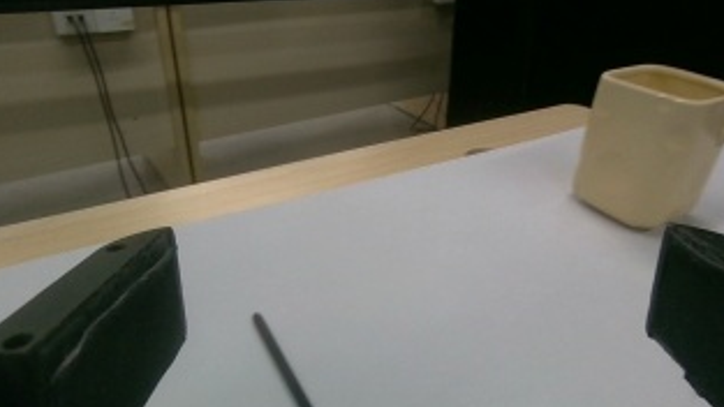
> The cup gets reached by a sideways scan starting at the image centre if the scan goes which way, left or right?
right
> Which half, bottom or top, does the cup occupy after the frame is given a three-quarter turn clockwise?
top
